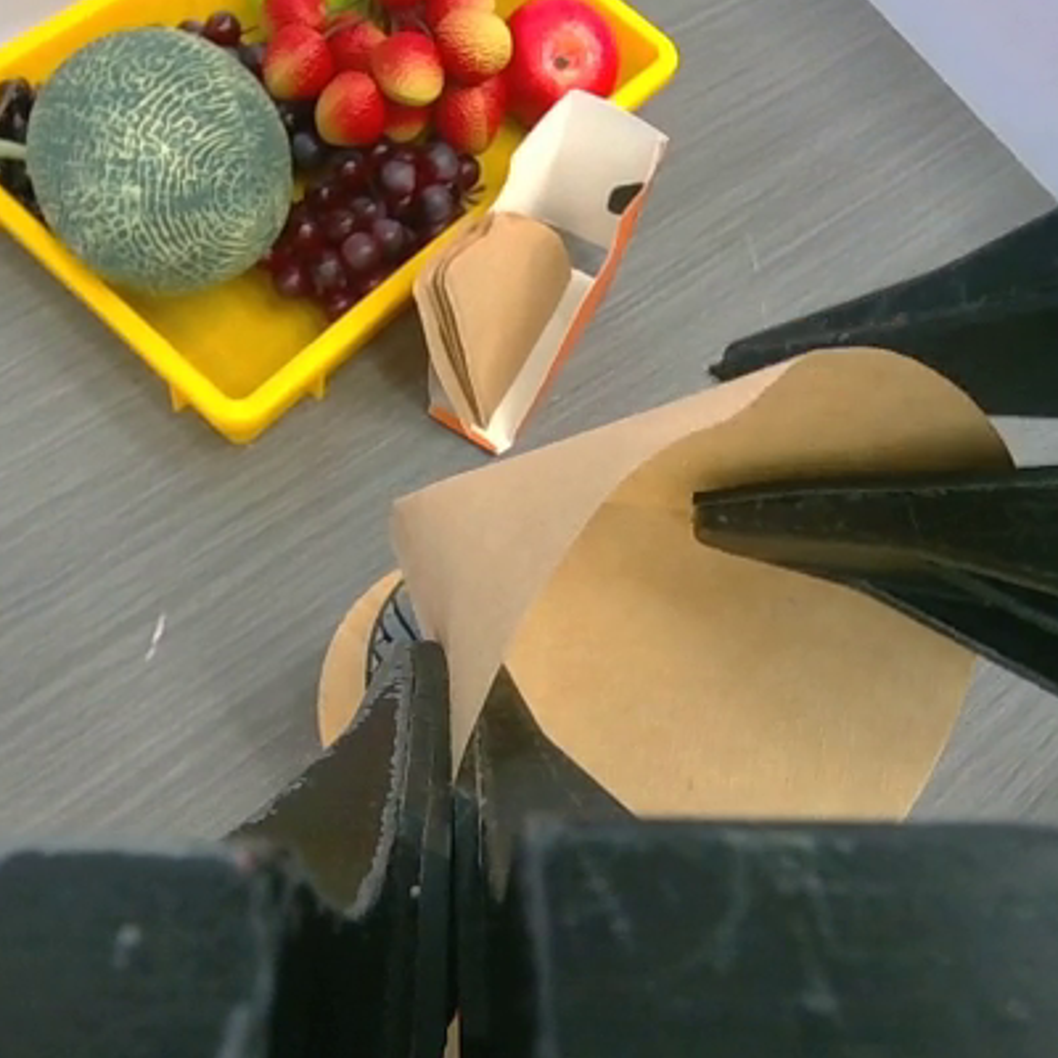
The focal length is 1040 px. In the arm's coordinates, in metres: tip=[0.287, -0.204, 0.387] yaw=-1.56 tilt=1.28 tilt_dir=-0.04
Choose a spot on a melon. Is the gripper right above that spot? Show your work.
Melon: at (160, 157)
Where the gripper would land: (447, 667)
Error right in the picture ≈ -0.091 m
Error up in the picture ≈ 0.284 m
Picture right, in the arm's axes = (cos(yaw), sin(yaw)) = (cos(-1.56), sin(-1.56)) = (0.011, -1.000)
Picture up, in the arm's axes = (-sin(yaw), cos(yaw)) = (1.000, 0.011)
Move = error right · picture right + error up · picture up = -0.091 · (0.011, -1.000) + 0.284 · (1.000, 0.011) = (0.283, 0.094) m
Goal = tip + move = (0.287, -0.204) + (0.283, 0.094) = (0.570, -0.110) m
Length of the move = √(0.283² + 0.094²) = 0.298 m
Lined up (within 0.02 m)? 0.298 ≥ 0.02, so no
